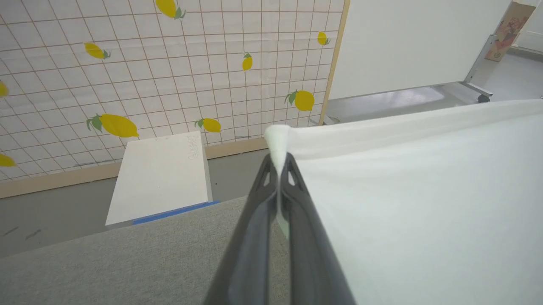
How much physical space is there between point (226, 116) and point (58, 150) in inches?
19.89

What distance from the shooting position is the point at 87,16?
1.386 feet

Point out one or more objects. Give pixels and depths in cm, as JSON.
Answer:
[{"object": "box", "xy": [161, 177], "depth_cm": 54.5}]

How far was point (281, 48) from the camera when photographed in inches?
23.88

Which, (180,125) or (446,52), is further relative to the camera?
(446,52)

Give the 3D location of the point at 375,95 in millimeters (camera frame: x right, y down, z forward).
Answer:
(630, -297, 1240)

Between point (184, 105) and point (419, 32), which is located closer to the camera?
point (184, 105)

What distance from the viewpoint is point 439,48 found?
3.360 feet

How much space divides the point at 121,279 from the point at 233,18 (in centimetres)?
55.8

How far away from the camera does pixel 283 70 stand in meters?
0.651

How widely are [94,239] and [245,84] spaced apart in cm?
52.7

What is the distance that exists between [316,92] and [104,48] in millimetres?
619

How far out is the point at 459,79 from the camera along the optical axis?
4.070 ft

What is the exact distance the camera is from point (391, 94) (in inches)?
50.04

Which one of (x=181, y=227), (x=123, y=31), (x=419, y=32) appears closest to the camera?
(x=181, y=227)

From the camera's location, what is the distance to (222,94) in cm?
63.9

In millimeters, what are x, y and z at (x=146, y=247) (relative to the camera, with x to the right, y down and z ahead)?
(-126, 105, 207)

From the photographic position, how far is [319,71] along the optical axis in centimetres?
69.7
